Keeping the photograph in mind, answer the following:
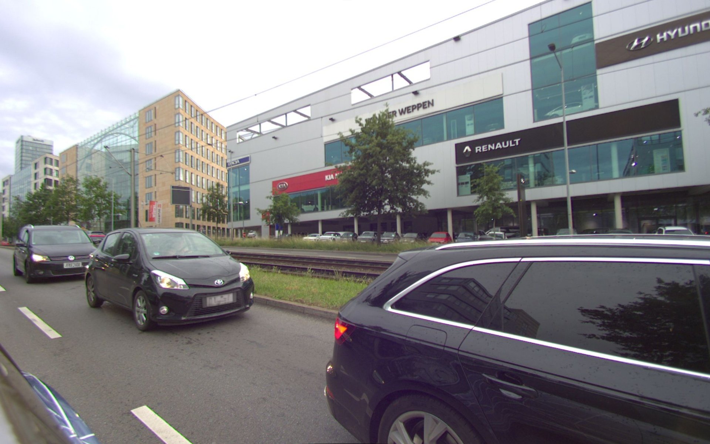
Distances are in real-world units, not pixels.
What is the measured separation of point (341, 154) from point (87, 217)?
5988 cm

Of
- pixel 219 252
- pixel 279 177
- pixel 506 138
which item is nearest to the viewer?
pixel 219 252

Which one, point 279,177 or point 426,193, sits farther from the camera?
point 279,177

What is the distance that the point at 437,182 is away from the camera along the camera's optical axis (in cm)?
3768

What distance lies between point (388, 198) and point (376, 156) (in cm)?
326

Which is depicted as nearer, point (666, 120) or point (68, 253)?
point (68, 253)

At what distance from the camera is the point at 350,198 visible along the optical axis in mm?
28012

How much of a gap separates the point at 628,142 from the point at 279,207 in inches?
1163

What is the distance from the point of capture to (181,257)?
19.6ft

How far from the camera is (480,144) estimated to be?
34775mm

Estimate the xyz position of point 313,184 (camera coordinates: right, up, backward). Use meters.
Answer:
(-4.79, 4.61, -48.67)

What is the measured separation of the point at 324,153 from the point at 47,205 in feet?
210

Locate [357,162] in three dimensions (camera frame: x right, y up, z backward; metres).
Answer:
(0.62, 4.47, -29.38)

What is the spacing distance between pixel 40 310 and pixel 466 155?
34408mm

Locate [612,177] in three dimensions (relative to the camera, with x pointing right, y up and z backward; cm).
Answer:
(2034, 328, -2855)

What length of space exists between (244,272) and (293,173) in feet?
152

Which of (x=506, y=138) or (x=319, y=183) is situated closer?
(x=506, y=138)

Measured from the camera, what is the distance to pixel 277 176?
53701mm

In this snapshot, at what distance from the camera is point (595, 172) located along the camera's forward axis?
95.8 ft

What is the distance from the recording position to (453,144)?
36624mm

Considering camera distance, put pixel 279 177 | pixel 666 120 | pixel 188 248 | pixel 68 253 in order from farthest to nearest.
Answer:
pixel 279 177
pixel 666 120
pixel 68 253
pixel 188 248

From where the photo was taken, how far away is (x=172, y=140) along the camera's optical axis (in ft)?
237

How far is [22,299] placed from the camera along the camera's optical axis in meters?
7.94
